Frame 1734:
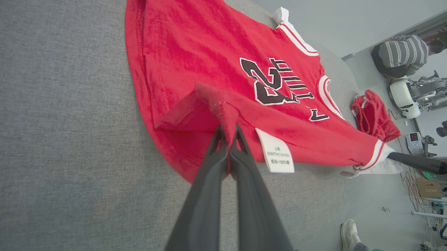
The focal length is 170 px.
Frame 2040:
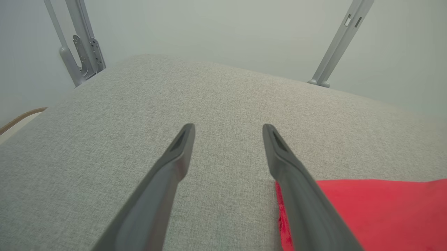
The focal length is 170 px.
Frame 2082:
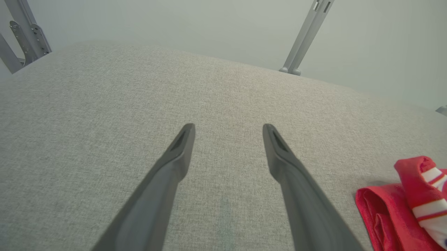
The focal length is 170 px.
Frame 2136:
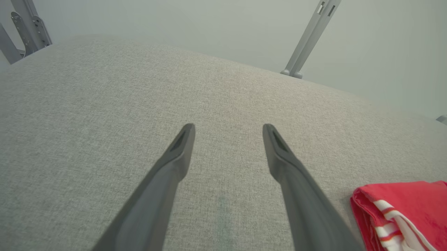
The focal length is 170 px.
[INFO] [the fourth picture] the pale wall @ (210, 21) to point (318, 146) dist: 0.509 m.
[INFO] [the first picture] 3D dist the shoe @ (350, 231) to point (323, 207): 0.835 m.
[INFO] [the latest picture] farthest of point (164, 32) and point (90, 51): Point (164, 32).
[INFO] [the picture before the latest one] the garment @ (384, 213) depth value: 0.157 m.
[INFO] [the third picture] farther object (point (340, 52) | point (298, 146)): Point (340, 52).
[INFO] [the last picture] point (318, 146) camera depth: 0.226 m.
